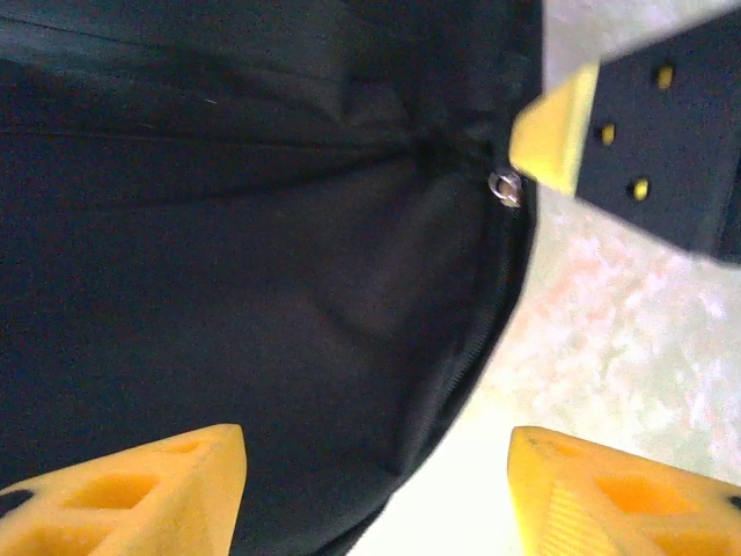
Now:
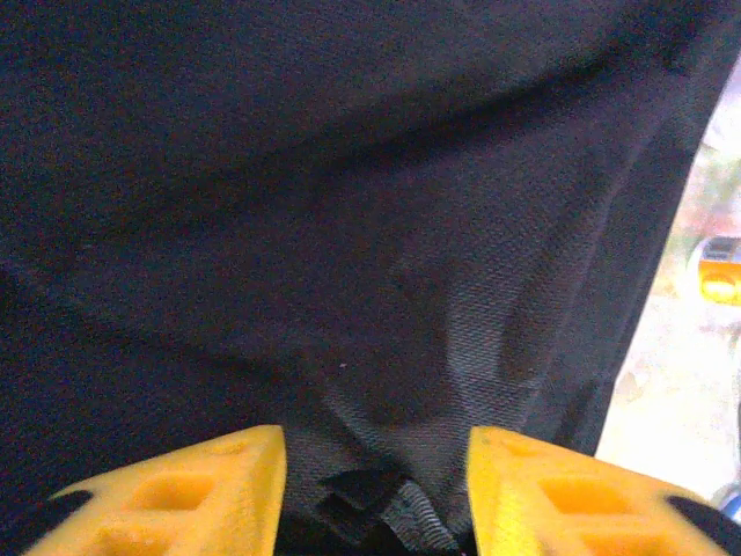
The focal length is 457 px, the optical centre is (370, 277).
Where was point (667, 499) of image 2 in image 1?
on the gripper
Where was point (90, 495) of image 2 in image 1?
on the gripper
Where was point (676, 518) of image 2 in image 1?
on the gripper
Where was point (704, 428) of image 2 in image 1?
out of view
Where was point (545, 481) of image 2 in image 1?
on the gripper
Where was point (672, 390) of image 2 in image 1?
out of view
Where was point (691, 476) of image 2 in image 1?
out of view
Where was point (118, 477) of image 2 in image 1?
on the gripper
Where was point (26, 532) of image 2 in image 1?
on the gripper
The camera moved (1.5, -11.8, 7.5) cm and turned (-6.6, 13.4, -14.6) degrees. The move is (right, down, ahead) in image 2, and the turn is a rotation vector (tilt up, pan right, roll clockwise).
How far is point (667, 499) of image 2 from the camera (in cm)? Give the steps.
In image 1: it moves with the camera, so can't triangulate
Depth: about 6.3 cm
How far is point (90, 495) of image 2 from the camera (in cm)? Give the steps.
In image 1: it moves with the camera, so can't triangulate
Depth: about 6.4 cm
